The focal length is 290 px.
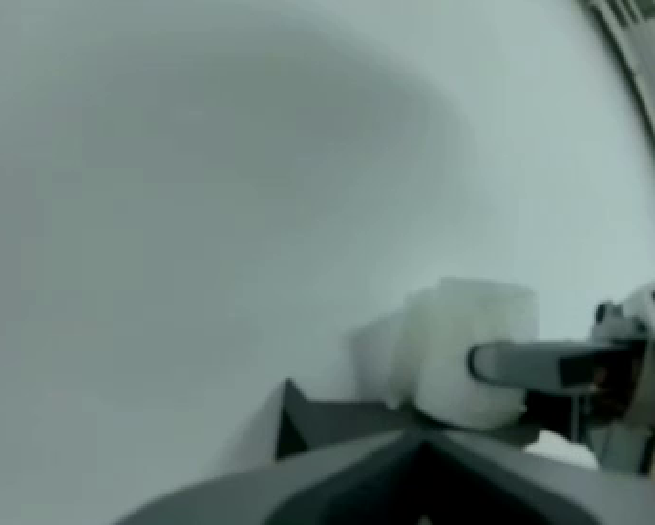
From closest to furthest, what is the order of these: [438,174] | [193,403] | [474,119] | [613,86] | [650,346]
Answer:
[650,346]
[193,403]
[438,174]
[474,119]
[613,86]

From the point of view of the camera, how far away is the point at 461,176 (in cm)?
27.2

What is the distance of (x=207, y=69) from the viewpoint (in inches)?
7.49

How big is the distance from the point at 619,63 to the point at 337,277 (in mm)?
1827

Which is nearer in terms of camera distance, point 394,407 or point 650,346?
point 650,346

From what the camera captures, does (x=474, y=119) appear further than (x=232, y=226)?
Yes

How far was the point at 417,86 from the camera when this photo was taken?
0.258 metres

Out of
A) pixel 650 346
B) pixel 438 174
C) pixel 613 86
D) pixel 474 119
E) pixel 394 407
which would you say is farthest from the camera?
pixel 613 86

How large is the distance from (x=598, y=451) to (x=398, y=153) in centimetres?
28.7

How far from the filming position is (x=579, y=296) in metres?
0.374

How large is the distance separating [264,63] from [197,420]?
9.82 inches

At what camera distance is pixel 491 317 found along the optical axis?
0.168 metres

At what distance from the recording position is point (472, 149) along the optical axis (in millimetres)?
283

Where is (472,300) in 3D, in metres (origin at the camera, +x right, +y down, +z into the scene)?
(0.097, 0.026, 0.177)

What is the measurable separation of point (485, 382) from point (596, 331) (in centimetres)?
10.5

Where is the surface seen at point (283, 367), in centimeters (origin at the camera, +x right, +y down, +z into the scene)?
(-3.2, 7.1, 19.5)

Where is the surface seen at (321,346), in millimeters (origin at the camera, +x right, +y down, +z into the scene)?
(-6, 60, 207)

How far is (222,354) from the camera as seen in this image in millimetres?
183

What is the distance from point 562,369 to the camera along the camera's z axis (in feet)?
0.435

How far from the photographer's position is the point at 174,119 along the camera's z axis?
18.2cm

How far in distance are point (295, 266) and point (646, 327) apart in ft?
0.779

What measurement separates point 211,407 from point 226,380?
2.0 centimetres

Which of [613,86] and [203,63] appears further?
[613,86]
